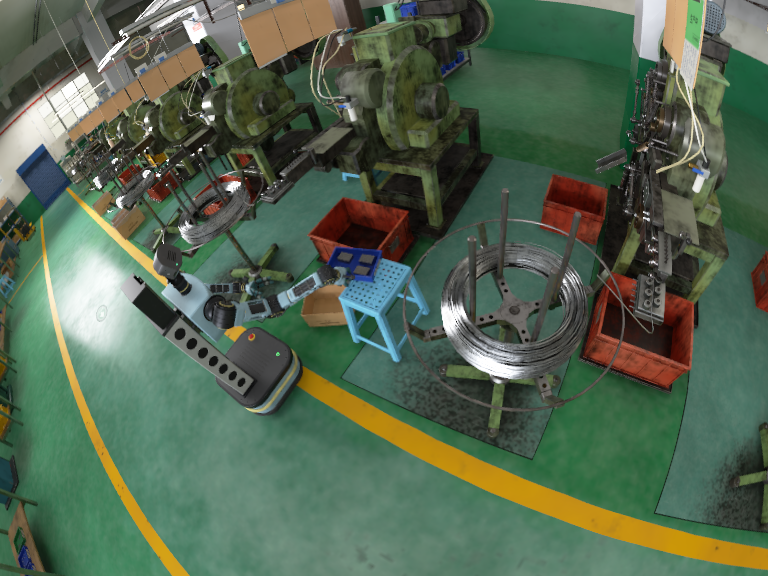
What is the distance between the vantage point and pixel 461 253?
7.382 feet

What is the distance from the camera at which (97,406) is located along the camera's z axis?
2.099 m

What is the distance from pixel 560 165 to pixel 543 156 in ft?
0.667

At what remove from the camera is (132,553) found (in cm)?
129.9

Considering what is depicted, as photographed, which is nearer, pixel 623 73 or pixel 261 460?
pixel 261 460

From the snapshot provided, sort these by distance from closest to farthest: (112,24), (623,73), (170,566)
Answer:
(170,566) < (623,73) < (112,24)

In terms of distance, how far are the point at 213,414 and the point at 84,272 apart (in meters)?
3.911

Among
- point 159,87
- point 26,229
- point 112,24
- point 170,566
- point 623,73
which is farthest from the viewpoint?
point 112,24

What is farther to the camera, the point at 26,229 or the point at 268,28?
the point at 26,229

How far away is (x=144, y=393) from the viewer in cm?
209.1

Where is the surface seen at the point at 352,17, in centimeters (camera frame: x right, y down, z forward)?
(-61.1, -524.8, 504.1)

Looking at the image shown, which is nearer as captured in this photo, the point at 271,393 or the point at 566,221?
the point at 271,393

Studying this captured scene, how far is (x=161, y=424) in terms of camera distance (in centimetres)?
189.9

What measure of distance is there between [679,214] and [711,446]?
1298 millimetres

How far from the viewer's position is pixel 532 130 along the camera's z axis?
3.078 metres

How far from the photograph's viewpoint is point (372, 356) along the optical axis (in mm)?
1925

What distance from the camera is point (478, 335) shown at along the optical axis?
1.027m

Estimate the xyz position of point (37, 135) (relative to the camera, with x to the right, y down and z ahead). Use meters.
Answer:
(-13.003, -5.723, 6.799)

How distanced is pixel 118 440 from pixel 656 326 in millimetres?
3864

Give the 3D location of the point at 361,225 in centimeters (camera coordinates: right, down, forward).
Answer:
(-17.8, -49.4, 262.8)

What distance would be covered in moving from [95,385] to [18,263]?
9.178 metres

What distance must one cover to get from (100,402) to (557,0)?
8.450 meters

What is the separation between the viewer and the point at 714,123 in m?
0.914
